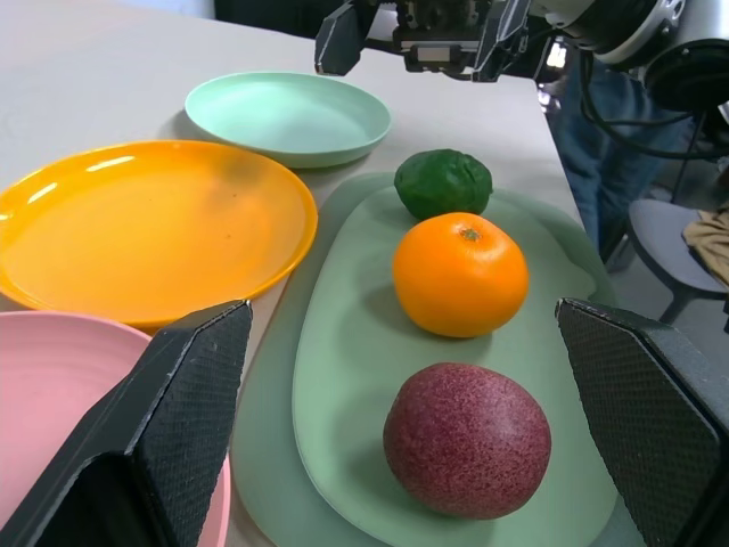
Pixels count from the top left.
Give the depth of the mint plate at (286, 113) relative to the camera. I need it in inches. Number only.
18.8
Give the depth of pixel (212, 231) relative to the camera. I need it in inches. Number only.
12.0
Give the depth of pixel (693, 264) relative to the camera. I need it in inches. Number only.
36.4
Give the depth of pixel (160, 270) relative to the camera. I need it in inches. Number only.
10.7
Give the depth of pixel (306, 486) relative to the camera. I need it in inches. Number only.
7.4
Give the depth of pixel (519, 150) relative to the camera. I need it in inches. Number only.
18.9
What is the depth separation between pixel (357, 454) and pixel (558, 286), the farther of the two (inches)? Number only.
4.2
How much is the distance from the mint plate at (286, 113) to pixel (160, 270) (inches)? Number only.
10.6
